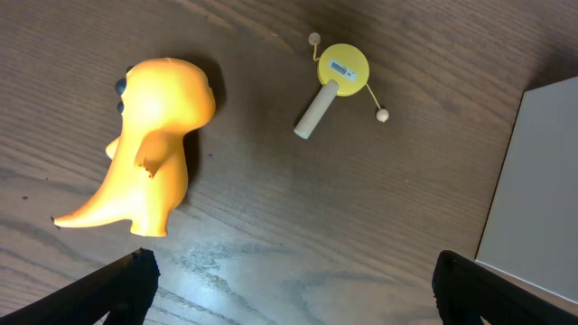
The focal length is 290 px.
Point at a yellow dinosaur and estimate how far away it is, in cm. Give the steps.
Position in the image: (167, 104)
Endpoints: (113, 221), (186, 62)
Apparent size = sqrt((186 - 113)^2 + (221 - 62)^2) = 175 px
Real size: about 13.1 cm
Depth = focal length * real size / apparent size = 290 * 13.1 / 175 = 21.7 cm
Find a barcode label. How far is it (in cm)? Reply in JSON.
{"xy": [336, 66], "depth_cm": 27.6}
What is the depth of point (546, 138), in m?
0.247
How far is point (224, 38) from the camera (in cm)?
27.7
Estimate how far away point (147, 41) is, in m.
0.270
